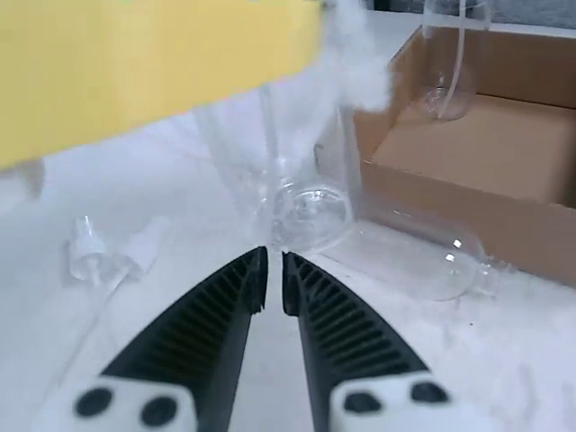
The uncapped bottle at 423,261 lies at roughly 0.223 meters from the camera.
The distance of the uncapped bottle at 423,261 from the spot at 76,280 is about 0.208 meters.
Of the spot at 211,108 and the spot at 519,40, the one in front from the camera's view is the spot at 519,40.
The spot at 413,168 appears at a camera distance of 0.276 meters.
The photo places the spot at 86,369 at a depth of 0.211 meters.
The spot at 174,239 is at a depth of 0.263 meters.
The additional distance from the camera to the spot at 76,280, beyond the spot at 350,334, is 0.154 meters.
